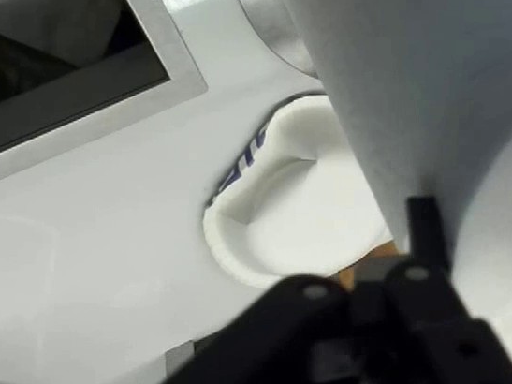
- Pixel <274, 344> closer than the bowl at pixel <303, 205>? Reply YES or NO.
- YES
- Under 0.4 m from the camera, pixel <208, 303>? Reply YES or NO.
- NO
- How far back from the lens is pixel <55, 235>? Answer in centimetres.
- 48.3 cm, roughly.
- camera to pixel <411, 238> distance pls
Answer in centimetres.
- Approximately 14.4 cm.
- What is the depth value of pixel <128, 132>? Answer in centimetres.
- Pixel <128, 132> sits about 44.8 cm away.
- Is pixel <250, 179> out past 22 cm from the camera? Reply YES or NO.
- YES
